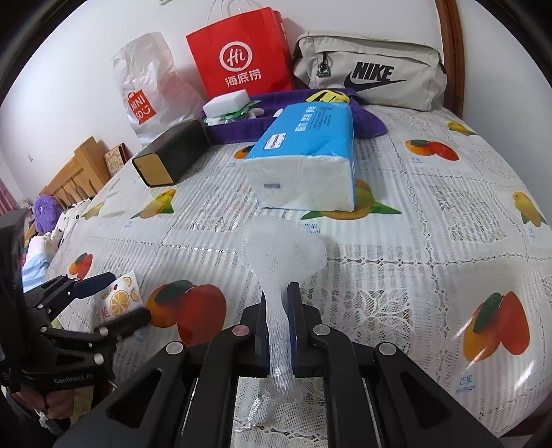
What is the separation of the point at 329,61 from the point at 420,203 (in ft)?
1.290

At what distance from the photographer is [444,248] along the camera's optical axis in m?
0.131

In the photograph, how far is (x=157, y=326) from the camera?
0.455ft

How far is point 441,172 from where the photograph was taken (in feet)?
0.625

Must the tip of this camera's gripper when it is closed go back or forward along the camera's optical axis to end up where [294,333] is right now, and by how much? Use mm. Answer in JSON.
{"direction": "back", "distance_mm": 52}

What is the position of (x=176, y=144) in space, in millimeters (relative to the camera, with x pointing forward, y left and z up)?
(275, 158, 136)

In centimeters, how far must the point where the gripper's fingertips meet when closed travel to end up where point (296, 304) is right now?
3.7

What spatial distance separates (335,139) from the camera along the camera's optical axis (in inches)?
6.17

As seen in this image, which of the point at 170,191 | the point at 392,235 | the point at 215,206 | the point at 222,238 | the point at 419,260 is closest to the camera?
the point at 419,260

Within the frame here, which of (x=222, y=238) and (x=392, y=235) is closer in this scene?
(x=392, y=235)

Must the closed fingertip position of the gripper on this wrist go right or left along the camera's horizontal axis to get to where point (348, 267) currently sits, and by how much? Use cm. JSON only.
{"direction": "right", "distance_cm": 4.6}

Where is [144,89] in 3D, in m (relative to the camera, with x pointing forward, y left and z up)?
(0.364, 0.350, 0.372)

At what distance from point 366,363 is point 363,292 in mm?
71

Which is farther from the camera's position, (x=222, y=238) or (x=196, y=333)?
(x=222, y=238)

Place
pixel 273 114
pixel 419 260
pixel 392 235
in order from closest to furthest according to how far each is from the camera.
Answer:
pixel 419 260 < pixel 392 235 < pixel 273 114

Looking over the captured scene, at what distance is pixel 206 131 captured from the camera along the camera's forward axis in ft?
1.082

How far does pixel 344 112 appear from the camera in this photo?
19.9 centimetres

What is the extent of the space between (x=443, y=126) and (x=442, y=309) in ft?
1.199

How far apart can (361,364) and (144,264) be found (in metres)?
0.214

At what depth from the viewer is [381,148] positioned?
0.240m

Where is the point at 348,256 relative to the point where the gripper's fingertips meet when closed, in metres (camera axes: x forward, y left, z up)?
(0.019, -0.048, 0.020)

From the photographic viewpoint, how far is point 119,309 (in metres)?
0.153

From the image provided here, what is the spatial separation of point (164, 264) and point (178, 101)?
48.2 centimetres

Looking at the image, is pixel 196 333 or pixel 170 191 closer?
pixel 196 333

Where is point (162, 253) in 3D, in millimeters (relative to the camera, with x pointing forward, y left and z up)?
(193, 121, -19)

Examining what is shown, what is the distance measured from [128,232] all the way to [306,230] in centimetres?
23.6

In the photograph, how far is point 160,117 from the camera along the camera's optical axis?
439mm
